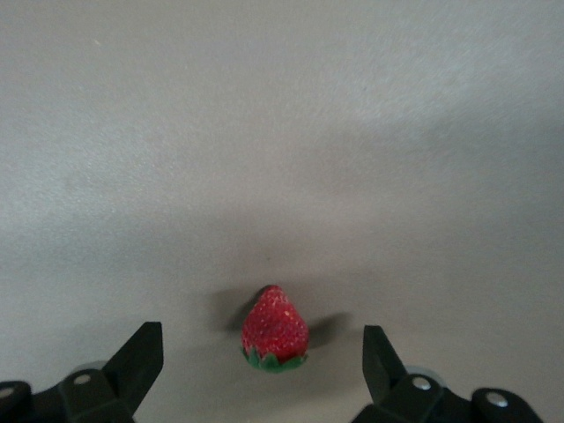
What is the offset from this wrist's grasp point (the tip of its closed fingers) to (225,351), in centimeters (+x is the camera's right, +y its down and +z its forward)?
(-2.0, 0.7, 0.9)

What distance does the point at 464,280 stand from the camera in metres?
0.165

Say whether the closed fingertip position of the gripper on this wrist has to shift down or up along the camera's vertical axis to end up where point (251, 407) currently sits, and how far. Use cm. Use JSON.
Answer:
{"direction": "down", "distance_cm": 3.9}

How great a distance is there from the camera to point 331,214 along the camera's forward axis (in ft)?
0.530

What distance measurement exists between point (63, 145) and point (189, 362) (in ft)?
0.405

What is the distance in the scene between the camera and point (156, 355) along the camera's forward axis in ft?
0.471

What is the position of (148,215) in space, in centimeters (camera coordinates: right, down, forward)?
(-6.6, 0.0, 16.4)

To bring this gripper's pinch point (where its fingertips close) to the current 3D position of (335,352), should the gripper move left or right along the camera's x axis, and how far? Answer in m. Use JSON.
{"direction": "right", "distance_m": 0.036}

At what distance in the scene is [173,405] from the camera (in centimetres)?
17.9

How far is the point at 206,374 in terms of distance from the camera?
0.577 ft

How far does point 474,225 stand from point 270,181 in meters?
0.098

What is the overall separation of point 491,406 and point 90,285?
17.4cm

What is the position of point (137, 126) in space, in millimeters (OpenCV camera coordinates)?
(-68, -41, 158)

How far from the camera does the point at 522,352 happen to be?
0.555 feet

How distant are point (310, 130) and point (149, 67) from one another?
7.9 cm

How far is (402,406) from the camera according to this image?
3.59 inches

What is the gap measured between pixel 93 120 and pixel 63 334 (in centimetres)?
11.0

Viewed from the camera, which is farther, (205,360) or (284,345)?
(205,360)

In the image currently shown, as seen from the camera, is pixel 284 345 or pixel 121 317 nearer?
pixel 284 345

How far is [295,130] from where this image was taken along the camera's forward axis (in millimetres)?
156

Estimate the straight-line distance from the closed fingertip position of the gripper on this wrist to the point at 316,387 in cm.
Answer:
3.9

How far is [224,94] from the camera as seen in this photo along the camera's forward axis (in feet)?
0.507

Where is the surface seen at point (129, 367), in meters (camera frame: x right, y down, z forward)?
(-0.054, 0.054, 0.119)
